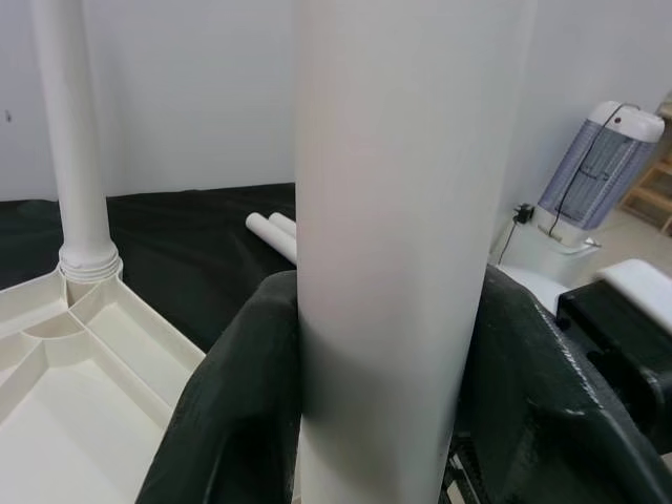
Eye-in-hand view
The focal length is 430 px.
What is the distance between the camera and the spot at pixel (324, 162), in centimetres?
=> around 6.2 cm
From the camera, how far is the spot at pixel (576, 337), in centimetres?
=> around 12.6 cm
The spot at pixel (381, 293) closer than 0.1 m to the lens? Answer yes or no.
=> yes
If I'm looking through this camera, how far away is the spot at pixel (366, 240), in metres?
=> around 0.061 m
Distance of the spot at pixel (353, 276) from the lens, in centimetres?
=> around 6.3 cm
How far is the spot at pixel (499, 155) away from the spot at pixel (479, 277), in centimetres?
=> around 1.9 cm
